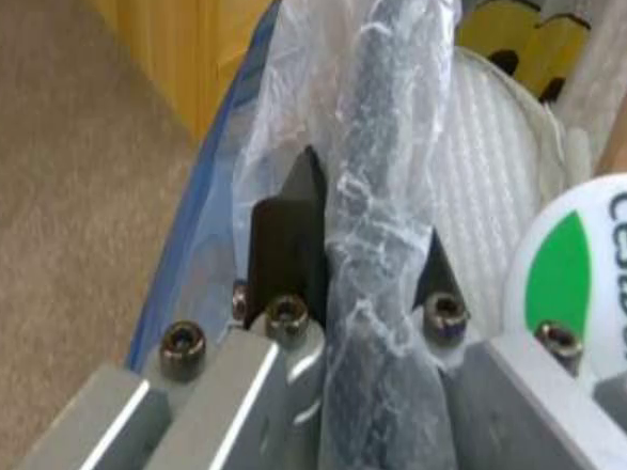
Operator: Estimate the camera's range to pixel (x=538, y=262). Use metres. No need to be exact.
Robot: 0.11 m
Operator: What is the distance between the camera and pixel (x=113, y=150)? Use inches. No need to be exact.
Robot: 23 in
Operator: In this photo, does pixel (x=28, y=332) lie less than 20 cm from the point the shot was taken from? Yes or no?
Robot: No
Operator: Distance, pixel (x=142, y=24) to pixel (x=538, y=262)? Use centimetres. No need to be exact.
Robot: 59 cm
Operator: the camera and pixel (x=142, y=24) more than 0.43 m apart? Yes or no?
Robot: Yes
